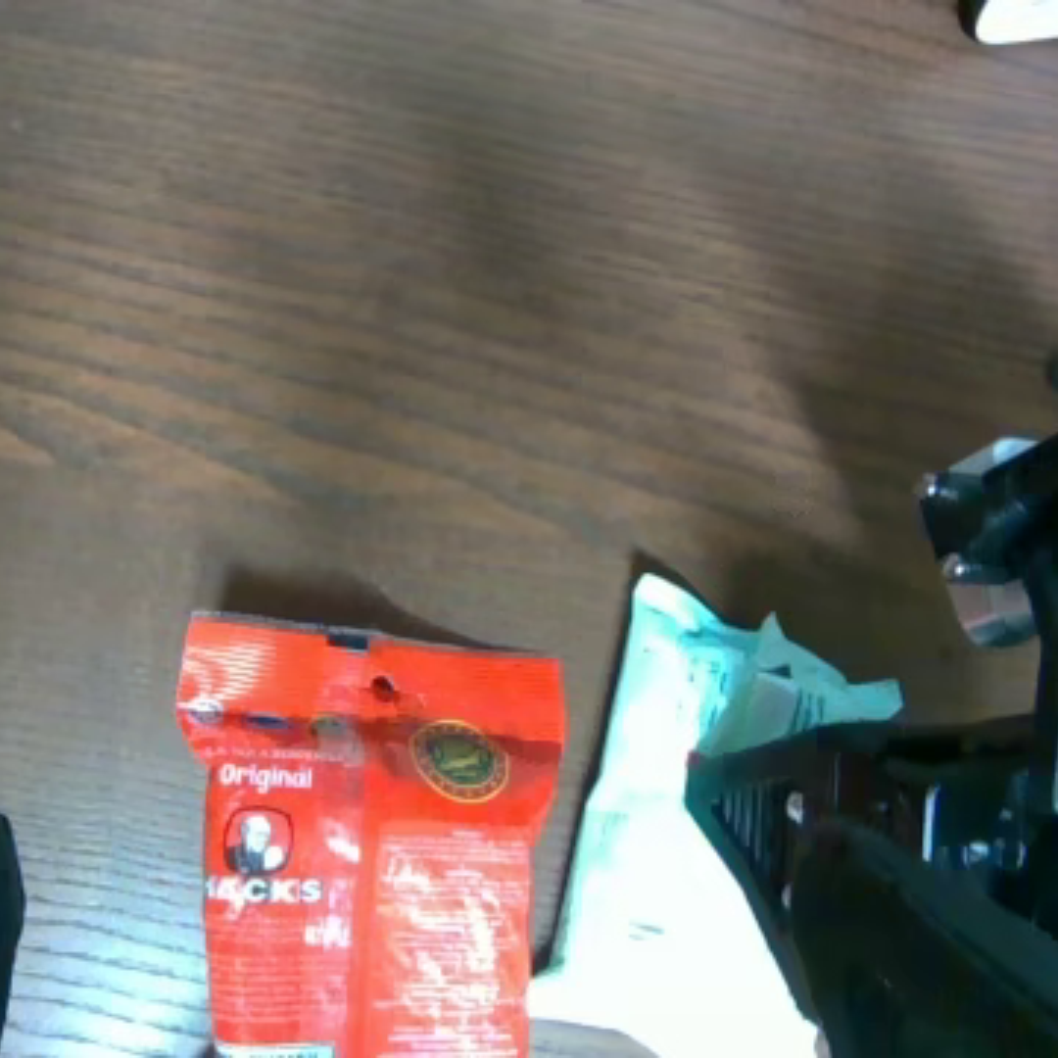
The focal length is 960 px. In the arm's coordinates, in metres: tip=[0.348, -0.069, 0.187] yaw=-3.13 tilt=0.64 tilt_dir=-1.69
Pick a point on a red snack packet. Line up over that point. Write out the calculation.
Red snack packet: pixel (377, 745)
Going straight down, the gripper lands at: (337, 764)
Offset right in the picture ~ 0.011 m
Offset up in the picture ~ 0.005 m
Picture right, in the arm's axes = (cos(yaw), sin(yaw)) = (cos(-3.13), sin(-3.13)) = (-1.000, -0.012)
Picture up, in the arm's axes = (-sin(yaw), cos(yaw)) = (0.012, -1.000)
Move = offset right * picture right + offset up * picture up = 0.011 * (-1.000, -0.012) + 0.005 * (0.012, -1.000) = (-0.011, -0.005) m
Target = tip + move = (0.348, -0.069) + (-0.011, -0.005) = (0.337, -0.074) m
Distance to move = sqrt((-0.011)**2 + (-0.005)**2) = 0.012 m
Lined up before the move (within 0.02 m)? 0.012 < 0.02, so yes
